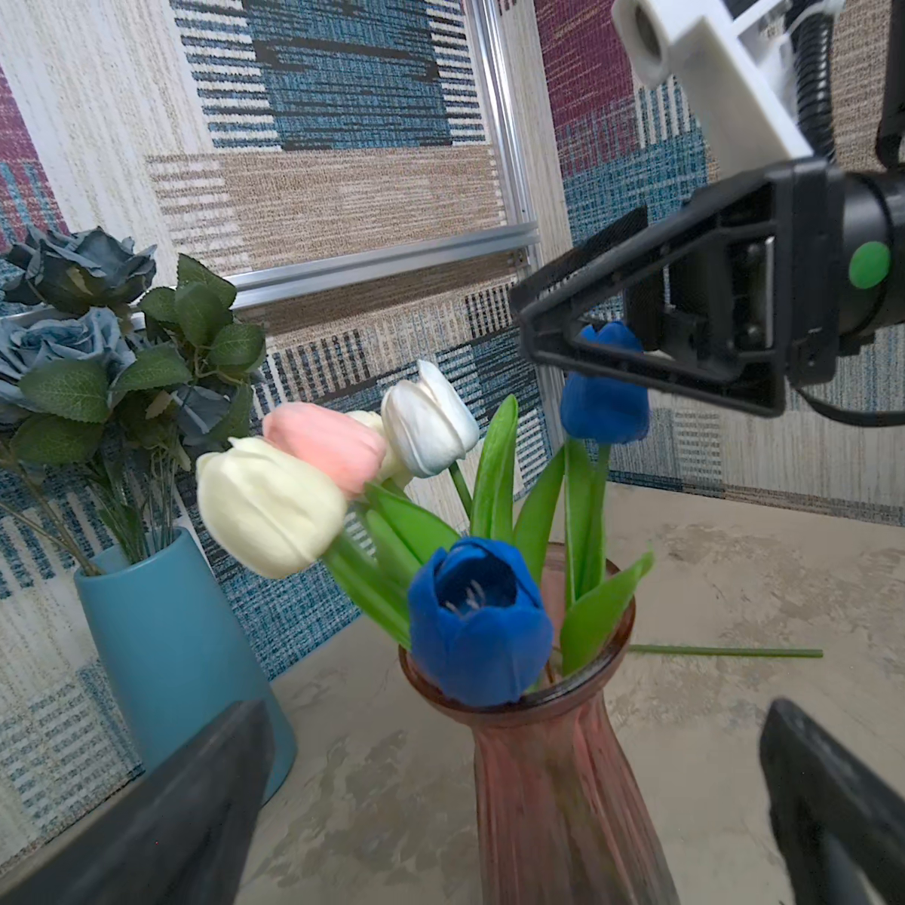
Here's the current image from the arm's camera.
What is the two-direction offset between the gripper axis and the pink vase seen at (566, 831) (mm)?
Right 24 mm, down 140 mm
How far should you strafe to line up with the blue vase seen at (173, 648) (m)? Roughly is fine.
Left 0.24 m
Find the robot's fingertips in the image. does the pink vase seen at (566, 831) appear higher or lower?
Lower
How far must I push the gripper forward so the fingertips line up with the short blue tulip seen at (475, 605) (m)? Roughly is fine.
0.02 m
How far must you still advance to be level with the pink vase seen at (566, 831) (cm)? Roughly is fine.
6 cm
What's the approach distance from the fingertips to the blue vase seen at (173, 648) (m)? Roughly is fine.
0.20 m
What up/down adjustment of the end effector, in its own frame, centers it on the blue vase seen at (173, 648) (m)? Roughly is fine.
Down 0.20 m
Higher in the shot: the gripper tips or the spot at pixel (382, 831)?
The gripper tips
